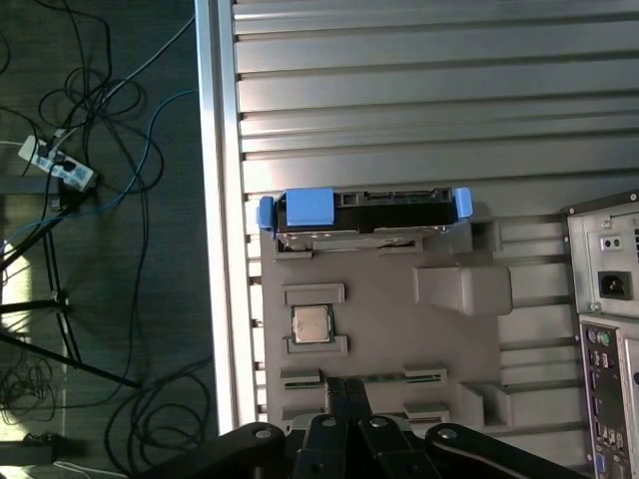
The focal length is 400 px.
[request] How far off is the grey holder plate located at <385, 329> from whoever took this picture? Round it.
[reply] 14 in.
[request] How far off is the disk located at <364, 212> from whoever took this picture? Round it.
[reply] 9 in.
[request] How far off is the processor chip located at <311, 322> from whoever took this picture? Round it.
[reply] 14 in.
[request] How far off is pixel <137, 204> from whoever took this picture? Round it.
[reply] 47 in.
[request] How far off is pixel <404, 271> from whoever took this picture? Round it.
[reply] 15 in.
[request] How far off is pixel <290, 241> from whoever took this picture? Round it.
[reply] 10 in.
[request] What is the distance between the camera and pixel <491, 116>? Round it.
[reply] 15 in.
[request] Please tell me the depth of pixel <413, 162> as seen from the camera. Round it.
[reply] 15 in.
